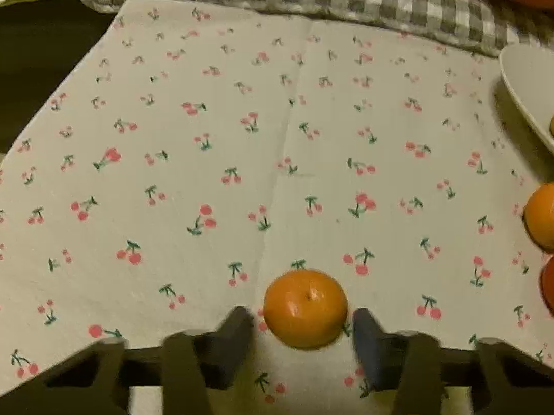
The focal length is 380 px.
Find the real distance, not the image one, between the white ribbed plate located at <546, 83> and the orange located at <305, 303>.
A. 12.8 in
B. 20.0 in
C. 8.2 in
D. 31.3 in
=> A. 12.8 in
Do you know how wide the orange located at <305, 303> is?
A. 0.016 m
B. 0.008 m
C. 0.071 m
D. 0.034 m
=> D. 0.034 m
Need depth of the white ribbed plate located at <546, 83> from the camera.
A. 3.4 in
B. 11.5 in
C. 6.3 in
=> B. 11.5 in
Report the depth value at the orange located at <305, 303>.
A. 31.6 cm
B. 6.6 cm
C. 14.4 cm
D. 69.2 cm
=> C. 14.4 cm
